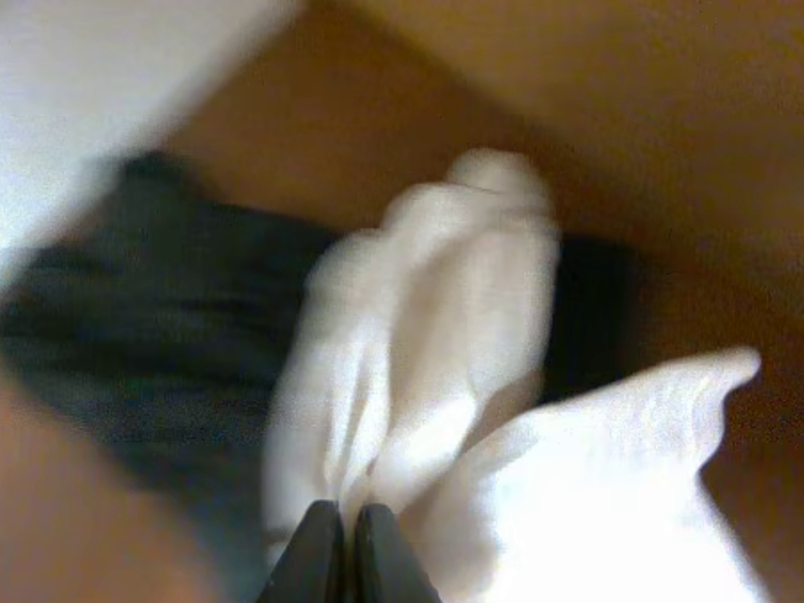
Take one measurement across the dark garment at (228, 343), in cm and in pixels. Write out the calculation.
Physical span ~ 16.4 cm
Edges: (114, 454), (324, 252)
Span in pixels = sqrt((324 - 114)**2 + (454 - 252)**2) = 291 px
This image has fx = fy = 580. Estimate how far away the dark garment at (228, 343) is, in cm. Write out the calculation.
Depth = focal length * physical span / span in pixels = 580 * 16.4 / 291 = 32.7 cm
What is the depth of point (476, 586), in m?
0.223
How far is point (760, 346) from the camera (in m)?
0.243
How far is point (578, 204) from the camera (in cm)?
29.2
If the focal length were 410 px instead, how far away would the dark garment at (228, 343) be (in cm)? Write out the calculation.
Depth = focal length * physical span / span in pixels = 410 * 16.4 / 291 = 23.1 cm
